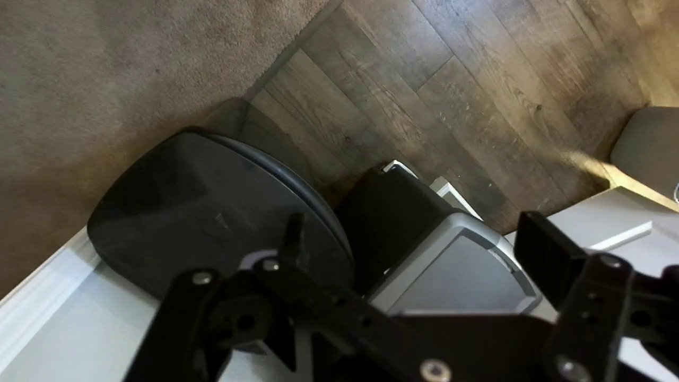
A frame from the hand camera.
Check whether the distance from the camera to the point at (x=17, y=53) exceeds 41 centimetres. True or false?
true

Checking: how far is the point at (x=537, y=45) from my camera right now in centimeters?
Maybe 113.3 centimetres.

How much is the distance from the point at (x=162, y=275) to the point at (x=636, y=95) in centimeters?
roughly 143.1 centimetres

Could you work out the distance between the point at (x=212, y=323) and the point at (x=55, y=90) in centimeters?
I'd say 121.2 centimetres.

Estimate how far from the lens the point at (x=162, y=275) is. (Unit: centimeters)
Roughly 61.4 centimetres from the viewpoint.

